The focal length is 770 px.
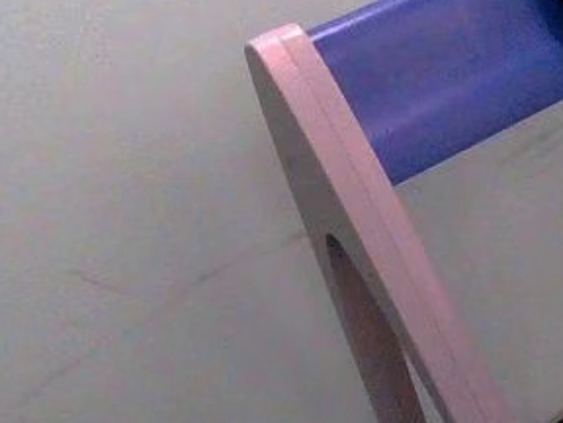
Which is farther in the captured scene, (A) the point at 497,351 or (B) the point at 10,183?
(A) the point at 497,351

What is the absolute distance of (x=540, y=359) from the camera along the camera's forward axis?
0.429 meters

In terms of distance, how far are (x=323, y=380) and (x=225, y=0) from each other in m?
0.202

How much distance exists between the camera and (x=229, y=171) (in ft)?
1.257

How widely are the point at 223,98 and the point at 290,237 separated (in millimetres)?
78

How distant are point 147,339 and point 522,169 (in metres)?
0.218

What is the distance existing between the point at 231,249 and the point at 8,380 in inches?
4.78

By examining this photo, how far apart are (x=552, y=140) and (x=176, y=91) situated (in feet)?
0.671

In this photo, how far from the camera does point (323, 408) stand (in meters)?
0.418

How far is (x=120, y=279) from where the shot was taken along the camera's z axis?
382 millimetres

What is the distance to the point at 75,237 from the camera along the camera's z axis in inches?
14.71

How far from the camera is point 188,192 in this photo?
381 millimetres

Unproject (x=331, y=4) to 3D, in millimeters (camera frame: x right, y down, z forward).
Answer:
(25, -101, 376)

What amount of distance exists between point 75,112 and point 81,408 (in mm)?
145

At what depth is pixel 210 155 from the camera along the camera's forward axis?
1.245 ft

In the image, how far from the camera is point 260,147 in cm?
38.4

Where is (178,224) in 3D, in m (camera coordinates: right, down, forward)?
(-0.049, 0.006, 0.383)

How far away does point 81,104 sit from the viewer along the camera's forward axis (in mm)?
363

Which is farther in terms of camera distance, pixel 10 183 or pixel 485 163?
pixel 485 163

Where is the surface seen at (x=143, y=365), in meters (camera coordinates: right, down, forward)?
(-0.068, 0.076, 0.393)
